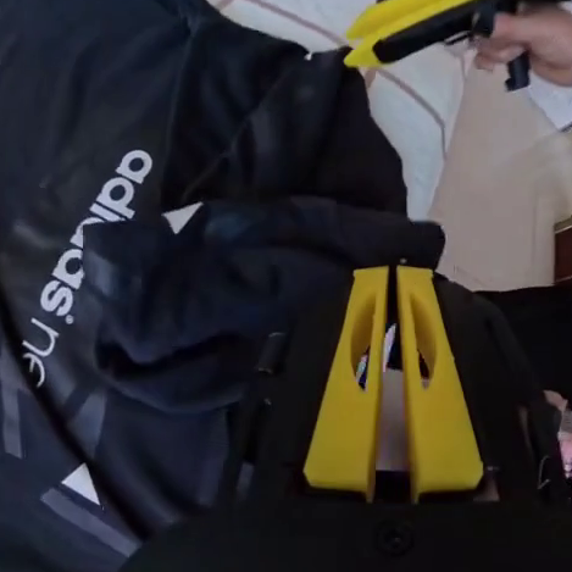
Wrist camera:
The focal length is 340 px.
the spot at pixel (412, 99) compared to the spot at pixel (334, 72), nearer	the spot at pixel (334, 72)
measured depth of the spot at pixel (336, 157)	298 mm
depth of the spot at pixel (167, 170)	269 mm
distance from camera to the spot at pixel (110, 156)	267 mm
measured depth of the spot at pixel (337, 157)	298 mm
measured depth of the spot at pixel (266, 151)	278 mm
